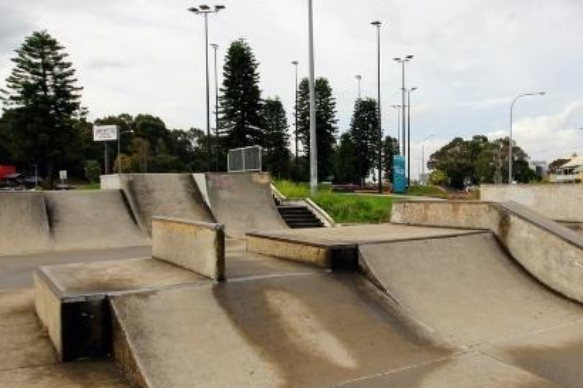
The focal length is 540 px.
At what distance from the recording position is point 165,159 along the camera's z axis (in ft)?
257

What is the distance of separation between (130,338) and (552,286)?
5.80 m

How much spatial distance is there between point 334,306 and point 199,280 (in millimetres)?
1578

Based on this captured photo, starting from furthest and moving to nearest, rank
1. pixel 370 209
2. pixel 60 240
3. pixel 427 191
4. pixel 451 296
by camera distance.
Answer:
pixel 427 191 > pixel 370 209 > pixel 60 240 > pixel 451 296

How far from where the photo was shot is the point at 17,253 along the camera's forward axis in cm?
1350

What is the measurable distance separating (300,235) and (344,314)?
3.19 meters

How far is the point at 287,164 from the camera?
73.2 m

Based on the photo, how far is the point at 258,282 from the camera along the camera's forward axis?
244 inches

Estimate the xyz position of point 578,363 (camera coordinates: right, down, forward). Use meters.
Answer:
(2.74, 1.62, 4.83)

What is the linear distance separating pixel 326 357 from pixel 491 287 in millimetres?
3235

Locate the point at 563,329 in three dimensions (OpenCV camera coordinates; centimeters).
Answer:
(319, 159, 595)

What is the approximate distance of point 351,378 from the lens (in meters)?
4.56

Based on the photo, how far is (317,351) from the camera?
5.05m

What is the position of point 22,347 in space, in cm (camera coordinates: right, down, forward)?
(-271, 158, 561)

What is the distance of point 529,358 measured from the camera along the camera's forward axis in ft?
16.3

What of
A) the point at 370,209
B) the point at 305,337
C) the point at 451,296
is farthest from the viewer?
the point at 370,209

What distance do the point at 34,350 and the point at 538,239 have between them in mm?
6728

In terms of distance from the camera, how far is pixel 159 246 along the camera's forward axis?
8.03m

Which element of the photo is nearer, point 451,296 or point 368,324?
point 368,324

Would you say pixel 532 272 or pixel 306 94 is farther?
pixel 306 94

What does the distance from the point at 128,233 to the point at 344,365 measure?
11.5m

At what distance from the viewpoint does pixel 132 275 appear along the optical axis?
6.72m

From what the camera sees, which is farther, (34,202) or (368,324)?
(34,202)
